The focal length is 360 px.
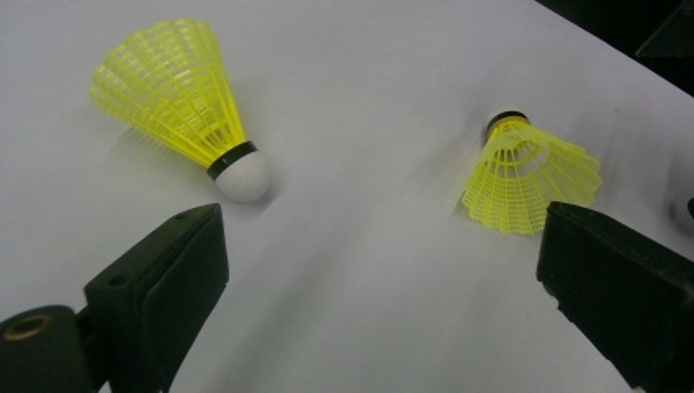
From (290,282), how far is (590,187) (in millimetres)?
158

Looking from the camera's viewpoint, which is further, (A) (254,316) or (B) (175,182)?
(B) (175,182)

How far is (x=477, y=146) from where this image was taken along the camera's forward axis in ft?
0.771

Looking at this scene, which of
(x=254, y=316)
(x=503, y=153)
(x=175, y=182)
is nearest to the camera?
(x=254, y=316)

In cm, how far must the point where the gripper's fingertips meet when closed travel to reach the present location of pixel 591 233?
5.7

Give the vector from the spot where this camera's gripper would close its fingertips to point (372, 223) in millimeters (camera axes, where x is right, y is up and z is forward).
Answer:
(4, -8, 78)

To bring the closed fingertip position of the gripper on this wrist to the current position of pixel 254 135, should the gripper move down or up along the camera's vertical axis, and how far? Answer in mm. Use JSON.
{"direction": "up", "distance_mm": 41}

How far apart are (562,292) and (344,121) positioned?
165mm

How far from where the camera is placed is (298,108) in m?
0.217

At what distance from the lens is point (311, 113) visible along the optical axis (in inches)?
8.56

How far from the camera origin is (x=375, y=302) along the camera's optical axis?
0.170 meters

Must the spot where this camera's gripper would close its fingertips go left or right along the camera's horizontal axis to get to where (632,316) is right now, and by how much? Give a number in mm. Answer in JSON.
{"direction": "right", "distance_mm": 39}

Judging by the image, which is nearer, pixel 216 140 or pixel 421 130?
pixel 216 140

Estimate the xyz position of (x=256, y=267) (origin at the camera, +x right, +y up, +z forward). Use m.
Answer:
(-0.042, -0.034, 0.166)

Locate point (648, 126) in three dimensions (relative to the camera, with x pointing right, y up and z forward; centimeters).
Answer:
(24.8, 5.6, 28.8)

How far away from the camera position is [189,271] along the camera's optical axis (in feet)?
0.238

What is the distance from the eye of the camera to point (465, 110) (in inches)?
9.82

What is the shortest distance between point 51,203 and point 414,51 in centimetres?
24.4

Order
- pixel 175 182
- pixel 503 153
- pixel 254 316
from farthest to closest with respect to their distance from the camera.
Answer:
pixel 503 153, pixel 175 182, pixel 254 316

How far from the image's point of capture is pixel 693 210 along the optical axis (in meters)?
0.232

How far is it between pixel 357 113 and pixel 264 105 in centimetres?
5.8

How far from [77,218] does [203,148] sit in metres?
0.065

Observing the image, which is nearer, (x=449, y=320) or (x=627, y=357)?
(x=627, y=357)

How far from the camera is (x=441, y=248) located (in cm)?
19.2

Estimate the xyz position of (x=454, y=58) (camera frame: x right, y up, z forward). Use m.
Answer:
(0.085, 0.108, 0.275)

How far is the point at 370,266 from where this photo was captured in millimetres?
178

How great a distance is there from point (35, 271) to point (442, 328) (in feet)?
0.592
